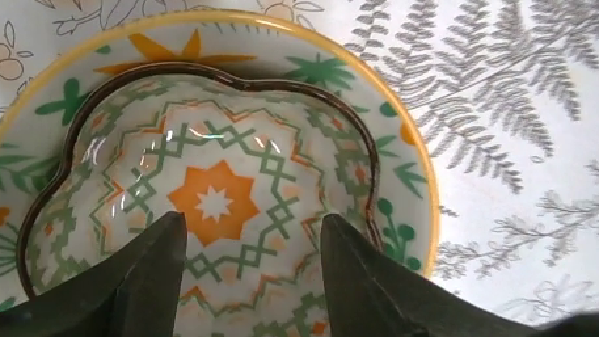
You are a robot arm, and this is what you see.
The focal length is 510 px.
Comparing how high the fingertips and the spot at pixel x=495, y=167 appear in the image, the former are lower.
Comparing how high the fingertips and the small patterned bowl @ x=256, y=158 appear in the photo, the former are lower.
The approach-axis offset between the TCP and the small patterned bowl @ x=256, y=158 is 2 centimeters.
